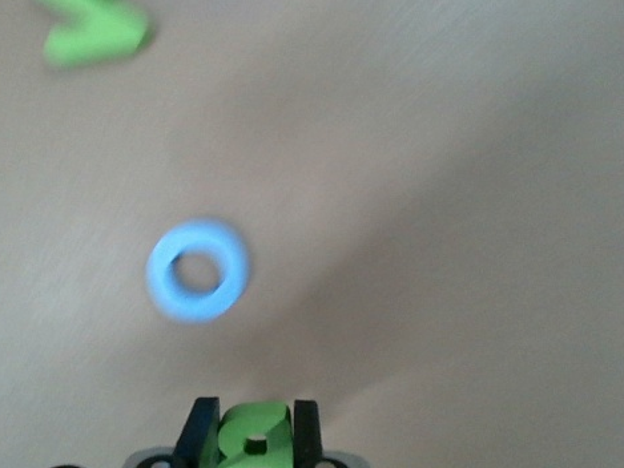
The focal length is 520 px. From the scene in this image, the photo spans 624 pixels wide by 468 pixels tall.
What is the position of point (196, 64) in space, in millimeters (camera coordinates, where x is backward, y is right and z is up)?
(-172, -39, 57)

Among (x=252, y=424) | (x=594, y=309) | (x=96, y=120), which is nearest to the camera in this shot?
(x=252, y=424)

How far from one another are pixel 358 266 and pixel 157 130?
83 mm

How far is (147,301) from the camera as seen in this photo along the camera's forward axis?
179 millimetres

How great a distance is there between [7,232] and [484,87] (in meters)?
0.172

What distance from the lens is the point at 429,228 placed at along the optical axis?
0.603 feet

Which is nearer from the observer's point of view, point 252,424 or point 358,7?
point 252,424

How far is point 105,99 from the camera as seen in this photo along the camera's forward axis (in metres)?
0.171

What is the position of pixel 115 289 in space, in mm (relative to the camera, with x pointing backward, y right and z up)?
(-177, -69, -19)

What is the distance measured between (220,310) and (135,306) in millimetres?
32

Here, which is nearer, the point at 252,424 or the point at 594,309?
the point at 252,424

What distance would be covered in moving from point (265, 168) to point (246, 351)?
0.066 metres

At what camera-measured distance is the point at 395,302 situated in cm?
18.6

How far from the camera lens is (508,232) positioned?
7.34 inches

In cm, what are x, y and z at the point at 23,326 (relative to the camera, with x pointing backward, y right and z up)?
(-17.6, -10.2, -3.3)

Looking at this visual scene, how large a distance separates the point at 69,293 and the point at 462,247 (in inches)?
5.49

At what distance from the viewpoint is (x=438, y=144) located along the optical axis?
181 mm

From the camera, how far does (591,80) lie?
0.183 m

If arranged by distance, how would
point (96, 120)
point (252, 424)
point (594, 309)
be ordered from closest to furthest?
1. point (252, 424)
2. point (96, 120)
3. point (594, 309)

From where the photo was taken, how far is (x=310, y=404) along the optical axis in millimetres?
156

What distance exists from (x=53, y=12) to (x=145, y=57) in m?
0.033

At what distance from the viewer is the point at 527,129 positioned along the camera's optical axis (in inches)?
7.21

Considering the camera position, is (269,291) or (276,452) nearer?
(276,452)
